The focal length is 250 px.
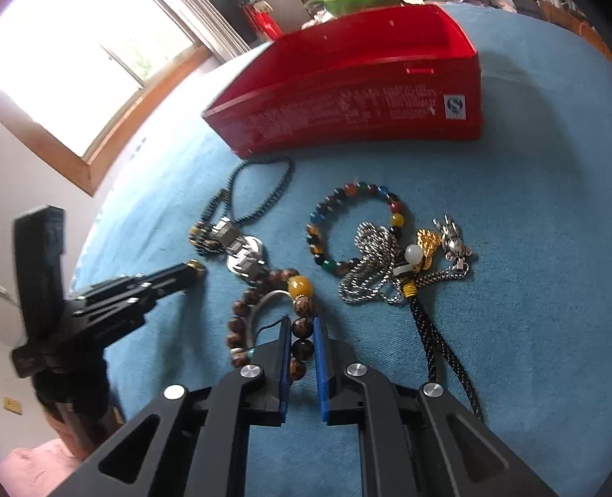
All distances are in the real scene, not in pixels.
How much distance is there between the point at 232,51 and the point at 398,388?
2.276 m

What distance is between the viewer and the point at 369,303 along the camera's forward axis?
0.131 meters

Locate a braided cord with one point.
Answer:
(421, 322)

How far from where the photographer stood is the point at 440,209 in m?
0.135

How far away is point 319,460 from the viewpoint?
0.326ft

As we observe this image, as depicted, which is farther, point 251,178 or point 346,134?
point 251,178

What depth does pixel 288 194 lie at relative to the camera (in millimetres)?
197

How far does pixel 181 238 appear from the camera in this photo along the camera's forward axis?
0.243 meters

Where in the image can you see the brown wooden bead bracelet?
(302,302)

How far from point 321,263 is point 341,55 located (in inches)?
13.13

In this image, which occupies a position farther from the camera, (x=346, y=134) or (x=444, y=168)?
(x=346, y=134)

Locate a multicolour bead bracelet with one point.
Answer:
[354,226]

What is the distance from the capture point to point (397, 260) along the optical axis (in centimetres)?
12.7

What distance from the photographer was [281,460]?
106 millimetres

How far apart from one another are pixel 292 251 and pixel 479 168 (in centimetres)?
14.4

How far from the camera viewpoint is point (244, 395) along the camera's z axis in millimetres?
67

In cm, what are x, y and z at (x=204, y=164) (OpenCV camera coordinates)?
(-13.3, -11.2, 29.5)

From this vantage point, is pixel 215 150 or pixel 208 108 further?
pixel 215 150

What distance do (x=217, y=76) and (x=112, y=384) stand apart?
0.827m

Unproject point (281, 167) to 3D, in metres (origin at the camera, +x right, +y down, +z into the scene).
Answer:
(-0.022, -0.074, 0.217)
